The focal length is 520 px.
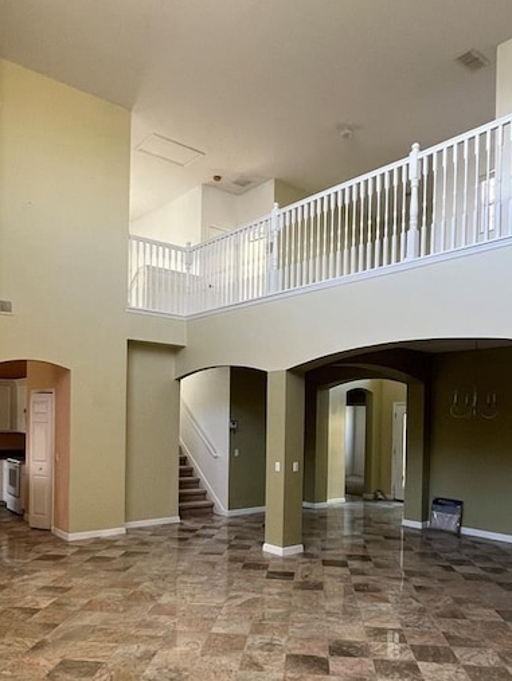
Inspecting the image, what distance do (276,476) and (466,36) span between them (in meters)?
5.70

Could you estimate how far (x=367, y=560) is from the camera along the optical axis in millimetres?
6254

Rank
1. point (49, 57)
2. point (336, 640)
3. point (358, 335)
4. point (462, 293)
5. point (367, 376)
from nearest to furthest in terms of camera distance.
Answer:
point (336, 640) < point (462, 293) < point (358, 335) < point (49, 57) < point (367, 376)

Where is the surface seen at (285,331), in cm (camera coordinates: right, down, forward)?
(38, -7, 687)

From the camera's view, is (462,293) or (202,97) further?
(202,97)

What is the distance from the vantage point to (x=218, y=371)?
32.6ft

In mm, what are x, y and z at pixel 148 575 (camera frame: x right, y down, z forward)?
(-1194, 2614, 5474)

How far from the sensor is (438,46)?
700 cm

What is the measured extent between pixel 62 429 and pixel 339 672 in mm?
5507

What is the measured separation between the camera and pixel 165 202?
1173 centimetres

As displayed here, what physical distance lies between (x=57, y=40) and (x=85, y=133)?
3.95 feet

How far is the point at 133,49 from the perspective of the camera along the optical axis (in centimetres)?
722

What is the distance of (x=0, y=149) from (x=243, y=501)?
6675 millimetres

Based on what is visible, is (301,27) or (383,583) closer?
(383,583)

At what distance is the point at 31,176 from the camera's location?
297 inches

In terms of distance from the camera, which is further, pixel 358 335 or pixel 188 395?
pixel 188 395

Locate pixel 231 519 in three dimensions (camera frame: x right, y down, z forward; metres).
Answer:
(-0.43, 3.23, 9.02)

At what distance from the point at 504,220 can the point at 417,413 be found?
438 centimetres

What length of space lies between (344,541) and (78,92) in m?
7.46

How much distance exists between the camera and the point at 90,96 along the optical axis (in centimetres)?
822

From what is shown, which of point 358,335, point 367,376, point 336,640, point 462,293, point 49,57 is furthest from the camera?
point 367,376

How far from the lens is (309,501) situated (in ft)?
34.6

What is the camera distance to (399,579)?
216 inches
